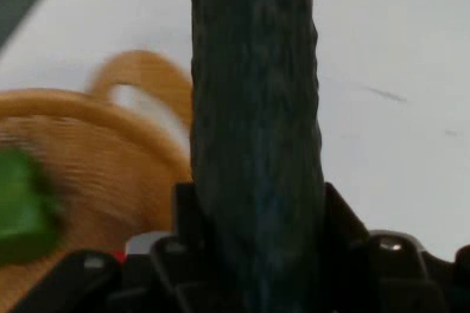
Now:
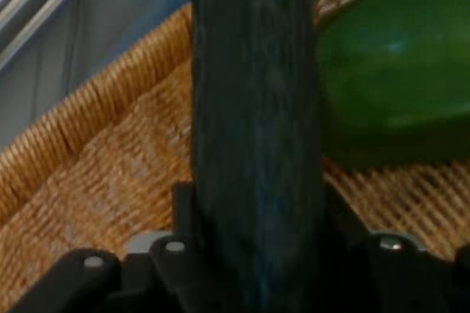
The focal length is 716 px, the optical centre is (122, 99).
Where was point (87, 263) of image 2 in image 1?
on the gripper
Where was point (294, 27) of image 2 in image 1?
moved
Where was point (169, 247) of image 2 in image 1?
on the gripper
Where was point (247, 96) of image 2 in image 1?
moved
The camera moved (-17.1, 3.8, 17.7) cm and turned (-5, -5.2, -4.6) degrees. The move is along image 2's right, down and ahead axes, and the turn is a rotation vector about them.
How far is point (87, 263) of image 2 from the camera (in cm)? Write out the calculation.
Same point in image 1: it moves with the camera, so can't triangulate
Estimated depth ≈ 13.5 cm
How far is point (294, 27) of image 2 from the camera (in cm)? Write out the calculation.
Same point in image 1: it moved, so can't triangulate
Estimated depth ≈ 14.6 cm
